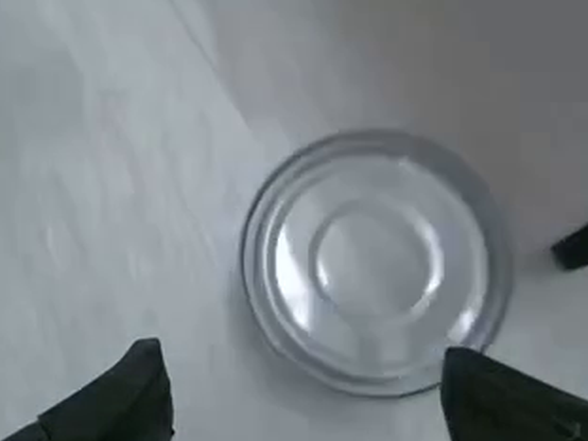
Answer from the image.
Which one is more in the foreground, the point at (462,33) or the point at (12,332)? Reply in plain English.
Should be the point at (12,332).
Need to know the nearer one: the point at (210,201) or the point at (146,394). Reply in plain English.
Looks like the point at (146,394).
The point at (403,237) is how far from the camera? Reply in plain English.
Around 23.6 centimetres.
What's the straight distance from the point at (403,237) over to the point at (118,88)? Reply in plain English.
approx 12.7 centimetres
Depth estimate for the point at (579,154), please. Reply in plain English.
Its depth is about 25.1 centimetres.
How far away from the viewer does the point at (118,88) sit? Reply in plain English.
Approximately 24.6 centimetres.
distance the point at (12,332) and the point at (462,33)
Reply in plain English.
My estimate is 21.4 centimetres.
